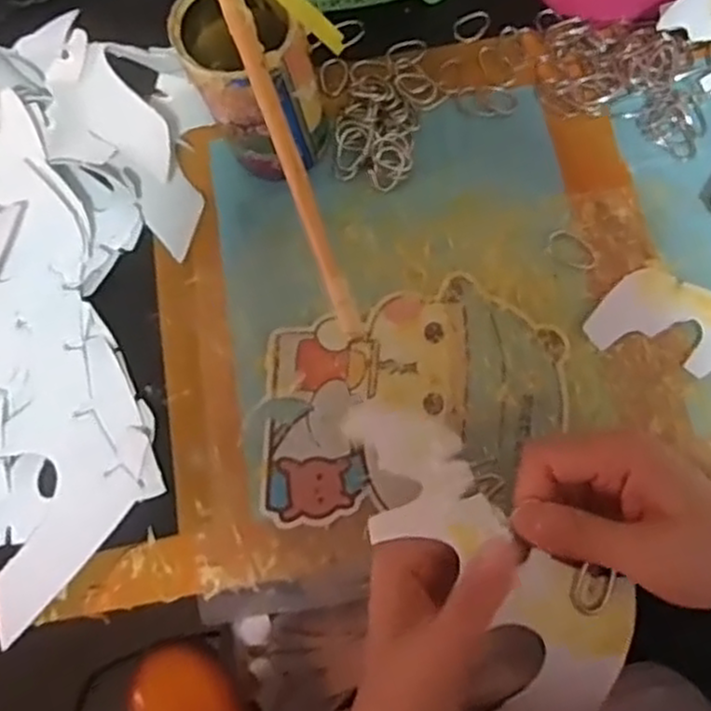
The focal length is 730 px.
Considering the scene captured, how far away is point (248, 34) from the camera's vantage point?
0.35 m

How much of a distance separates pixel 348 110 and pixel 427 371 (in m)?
0.18

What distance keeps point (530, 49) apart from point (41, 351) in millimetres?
364

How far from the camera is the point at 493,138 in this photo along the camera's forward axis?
1.513ft

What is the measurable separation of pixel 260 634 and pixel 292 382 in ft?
0.79

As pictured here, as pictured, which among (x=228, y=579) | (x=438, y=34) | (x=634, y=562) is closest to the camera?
(x=634, y=562)

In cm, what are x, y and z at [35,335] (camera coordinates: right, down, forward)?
(-18.1, -1.5, 44.3)

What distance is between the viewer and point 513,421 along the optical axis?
1.389ft

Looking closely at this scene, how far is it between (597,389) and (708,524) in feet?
0.44

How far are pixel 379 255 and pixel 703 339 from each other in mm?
204

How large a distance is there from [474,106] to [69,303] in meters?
0.28

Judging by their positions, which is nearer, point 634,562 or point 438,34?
point 634,562

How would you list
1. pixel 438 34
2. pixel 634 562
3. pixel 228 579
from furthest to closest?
1. pixel 438 34
2. pixel 228 579
3. pixel 634 562

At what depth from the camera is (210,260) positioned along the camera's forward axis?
466 millimetres

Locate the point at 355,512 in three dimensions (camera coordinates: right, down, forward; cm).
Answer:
(0.3, 8.5, 42.6)

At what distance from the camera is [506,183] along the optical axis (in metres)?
0.45

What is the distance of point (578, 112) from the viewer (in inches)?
18.25

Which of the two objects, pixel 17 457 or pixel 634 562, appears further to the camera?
pixel 17 457

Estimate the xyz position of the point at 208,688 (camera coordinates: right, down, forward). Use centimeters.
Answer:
(-9.1, 21.0, 51.0)

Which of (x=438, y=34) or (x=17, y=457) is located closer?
(x=17, y=457)

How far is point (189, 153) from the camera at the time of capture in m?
0.48

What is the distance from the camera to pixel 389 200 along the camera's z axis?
1.507 ft

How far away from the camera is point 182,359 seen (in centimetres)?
45.5
